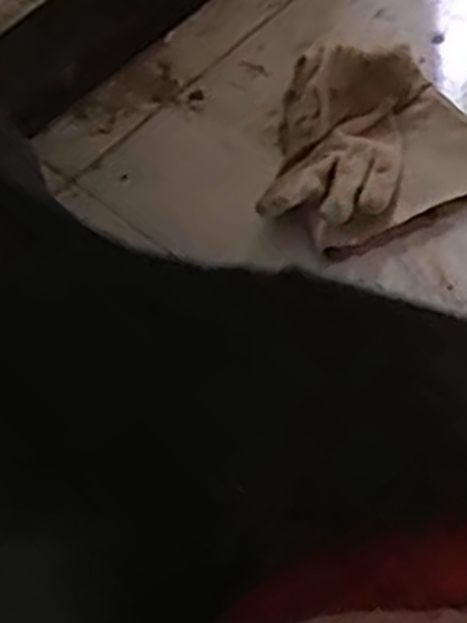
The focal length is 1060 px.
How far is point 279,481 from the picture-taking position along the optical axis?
53.0cm

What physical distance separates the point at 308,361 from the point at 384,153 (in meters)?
0.276

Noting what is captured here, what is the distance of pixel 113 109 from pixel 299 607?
0.469 meters

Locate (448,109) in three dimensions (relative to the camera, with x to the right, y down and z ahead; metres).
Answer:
(0.162, -0.153, 0.780)

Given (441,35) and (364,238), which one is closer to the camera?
(364,238)

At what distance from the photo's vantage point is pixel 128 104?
84.5 cm

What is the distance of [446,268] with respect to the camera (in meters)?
0.715

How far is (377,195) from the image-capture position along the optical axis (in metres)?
0.734

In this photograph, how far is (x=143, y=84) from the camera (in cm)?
85.2

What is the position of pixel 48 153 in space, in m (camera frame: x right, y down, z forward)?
(-0.143, -0.124, 0.835)

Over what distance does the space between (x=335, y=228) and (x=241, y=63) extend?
0.682 ft

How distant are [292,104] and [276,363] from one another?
0.301m

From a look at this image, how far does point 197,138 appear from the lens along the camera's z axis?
2.697 feet

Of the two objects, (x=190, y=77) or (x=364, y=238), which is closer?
(x=364, y=238)

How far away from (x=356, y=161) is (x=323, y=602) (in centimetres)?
34.9

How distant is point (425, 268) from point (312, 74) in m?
0.168

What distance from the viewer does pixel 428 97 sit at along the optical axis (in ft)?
2.576

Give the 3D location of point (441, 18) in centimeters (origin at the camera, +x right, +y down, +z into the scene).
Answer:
(17.2, -24.2, 84.4)

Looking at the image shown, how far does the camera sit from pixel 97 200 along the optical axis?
2.641 ft

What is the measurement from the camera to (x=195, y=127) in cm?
82.8
